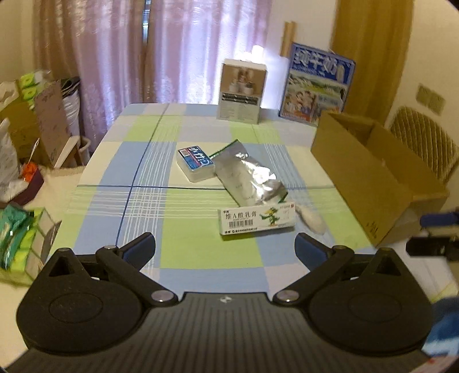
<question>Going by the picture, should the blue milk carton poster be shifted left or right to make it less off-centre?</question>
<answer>left</answer>
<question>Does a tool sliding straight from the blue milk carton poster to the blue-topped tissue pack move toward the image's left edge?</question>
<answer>yes</answer>
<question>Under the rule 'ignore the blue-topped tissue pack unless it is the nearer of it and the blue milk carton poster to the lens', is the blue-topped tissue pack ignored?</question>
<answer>no</answer>
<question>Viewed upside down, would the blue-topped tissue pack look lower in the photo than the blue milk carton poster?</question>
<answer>no</answer>
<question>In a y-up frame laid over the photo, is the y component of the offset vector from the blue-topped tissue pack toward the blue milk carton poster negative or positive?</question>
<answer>positive</answer>
